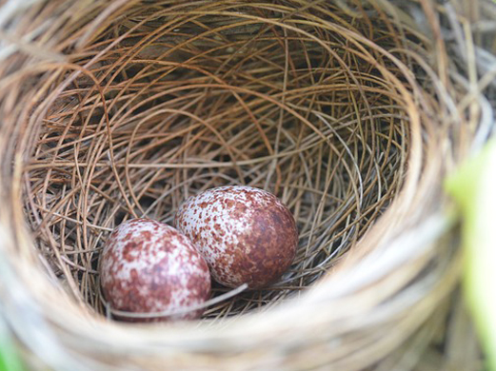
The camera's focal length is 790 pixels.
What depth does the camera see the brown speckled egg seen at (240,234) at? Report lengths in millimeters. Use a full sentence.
From where the picture was taken, the brown speckled egg seen at (240,234) is about 141 mm away.
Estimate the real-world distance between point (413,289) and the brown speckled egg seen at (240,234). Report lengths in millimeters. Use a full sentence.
The straight-line distance between point (413,289) and the brown speckled egg seen at (240,234) is 39 mm.
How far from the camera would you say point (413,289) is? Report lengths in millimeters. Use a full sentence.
Along the camera's viewing axis, point (413,289) is 109 mm out.
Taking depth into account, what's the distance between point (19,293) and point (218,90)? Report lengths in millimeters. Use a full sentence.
A string stretched from point (19,293) to point (218,90) would measure 66 mm.
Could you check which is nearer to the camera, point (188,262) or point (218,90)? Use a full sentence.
Between point (188,262) and point (218,90), the one closer to the camera is point (188,262).
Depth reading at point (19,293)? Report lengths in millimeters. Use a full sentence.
Point (19,293) is at a depth of 108 mm.
